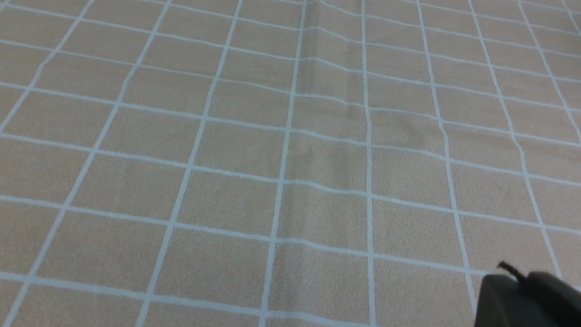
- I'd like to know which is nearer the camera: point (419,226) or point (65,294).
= point (65,294)
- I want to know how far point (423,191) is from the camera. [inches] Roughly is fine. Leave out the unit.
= 12
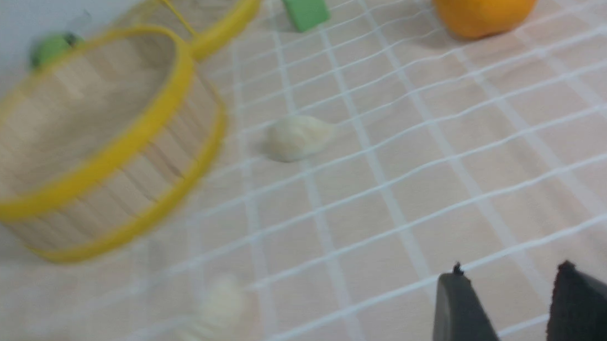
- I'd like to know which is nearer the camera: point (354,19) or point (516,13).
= point (516,13)
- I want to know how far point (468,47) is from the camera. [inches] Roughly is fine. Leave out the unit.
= 16
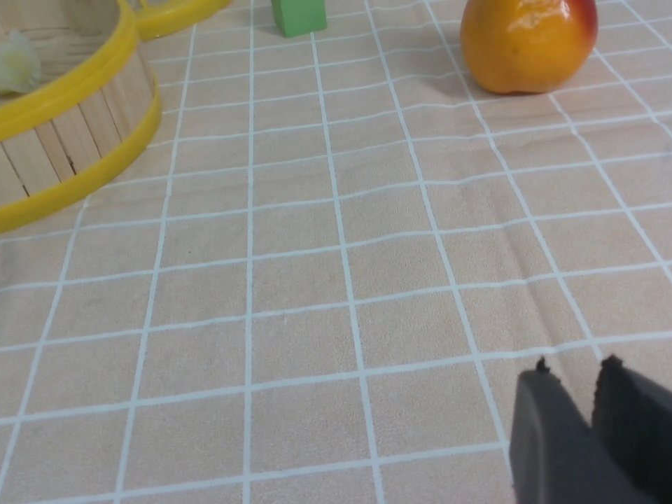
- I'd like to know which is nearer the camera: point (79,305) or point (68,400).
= point (68,400)
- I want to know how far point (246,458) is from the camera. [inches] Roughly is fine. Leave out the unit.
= 10
